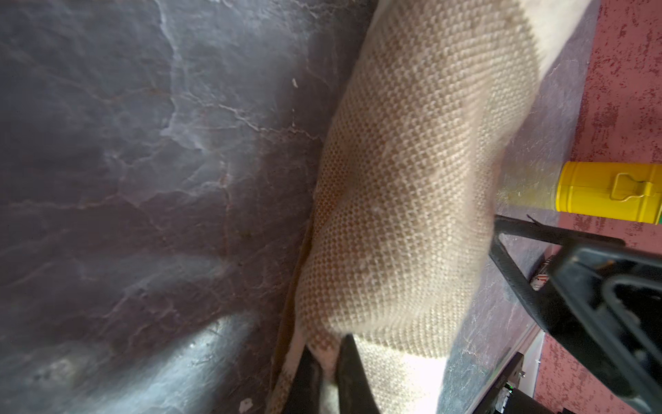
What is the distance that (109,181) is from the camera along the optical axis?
0.074 m

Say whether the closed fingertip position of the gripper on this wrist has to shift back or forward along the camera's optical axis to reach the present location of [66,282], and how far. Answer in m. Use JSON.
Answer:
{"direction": "back", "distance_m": 0.023}

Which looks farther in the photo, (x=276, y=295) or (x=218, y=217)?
(x=276, y=295)

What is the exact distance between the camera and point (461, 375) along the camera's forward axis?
0.940ft

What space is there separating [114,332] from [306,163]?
9.5 cm

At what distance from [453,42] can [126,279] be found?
0.417ft

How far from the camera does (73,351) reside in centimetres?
7.5

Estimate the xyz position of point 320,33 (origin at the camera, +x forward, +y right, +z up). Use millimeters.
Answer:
(108, -4, 75)

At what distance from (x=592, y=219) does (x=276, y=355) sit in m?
0.683

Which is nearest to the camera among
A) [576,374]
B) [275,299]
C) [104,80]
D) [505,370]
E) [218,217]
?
[104,80]

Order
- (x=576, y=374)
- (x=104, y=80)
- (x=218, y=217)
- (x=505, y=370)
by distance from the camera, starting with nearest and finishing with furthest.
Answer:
(x=104, y=80) < (x=218, y=217) < (x=505, y=370) < (x=576, y=374)

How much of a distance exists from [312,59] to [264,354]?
5.38 inches

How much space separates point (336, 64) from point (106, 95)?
0.091 metres

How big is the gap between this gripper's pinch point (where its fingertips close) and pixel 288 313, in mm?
33

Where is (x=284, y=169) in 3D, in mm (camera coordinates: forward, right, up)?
(109, -21, 15)

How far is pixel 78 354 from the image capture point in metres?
0.076

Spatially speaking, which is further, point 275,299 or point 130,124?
point 275,299

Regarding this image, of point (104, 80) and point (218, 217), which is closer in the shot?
point (104, 80)

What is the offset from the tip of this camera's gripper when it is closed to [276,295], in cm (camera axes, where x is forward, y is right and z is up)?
(2.1, -2.6, 0.8)

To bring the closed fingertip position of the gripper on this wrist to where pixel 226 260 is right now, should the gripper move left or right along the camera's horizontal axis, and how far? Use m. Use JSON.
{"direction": "left", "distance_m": 0.044}

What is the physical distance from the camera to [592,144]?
1.577ft

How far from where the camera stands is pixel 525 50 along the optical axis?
0.242ft

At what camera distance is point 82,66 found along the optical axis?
6.7 cm

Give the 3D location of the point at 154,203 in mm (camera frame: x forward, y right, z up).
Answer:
(82, -62, 0)

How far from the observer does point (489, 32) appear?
0.223 ft

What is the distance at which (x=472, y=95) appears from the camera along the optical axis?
0.232ft
